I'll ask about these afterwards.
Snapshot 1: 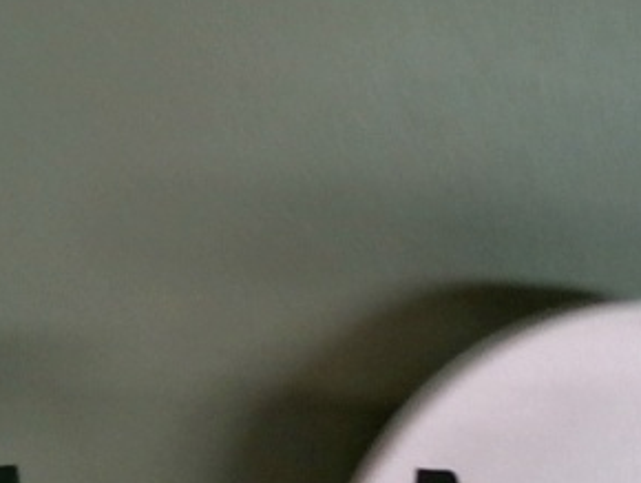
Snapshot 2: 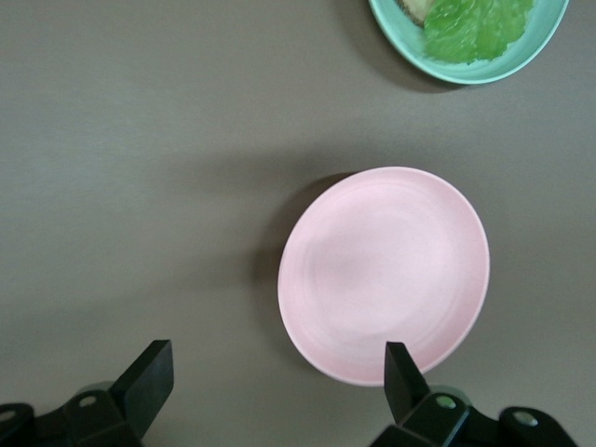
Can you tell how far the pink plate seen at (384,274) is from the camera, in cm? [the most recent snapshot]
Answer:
around 34.0 cm
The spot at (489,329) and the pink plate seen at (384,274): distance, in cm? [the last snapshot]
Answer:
around 15.1 cm
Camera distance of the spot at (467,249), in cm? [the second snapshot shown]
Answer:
around 34.1 cm
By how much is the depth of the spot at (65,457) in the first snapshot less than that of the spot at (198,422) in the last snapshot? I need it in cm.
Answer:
6.8 cm
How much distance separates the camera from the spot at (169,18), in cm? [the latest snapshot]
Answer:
around 26.5 cm
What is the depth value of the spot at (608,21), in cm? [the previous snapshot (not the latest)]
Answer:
around 28.4 cm
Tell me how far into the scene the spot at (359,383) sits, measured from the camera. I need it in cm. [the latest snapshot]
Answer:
around 32.4 cm
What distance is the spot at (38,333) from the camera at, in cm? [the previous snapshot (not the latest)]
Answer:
around 24.7 cm
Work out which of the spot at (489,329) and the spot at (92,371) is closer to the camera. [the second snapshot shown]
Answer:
the spot at (92,371)
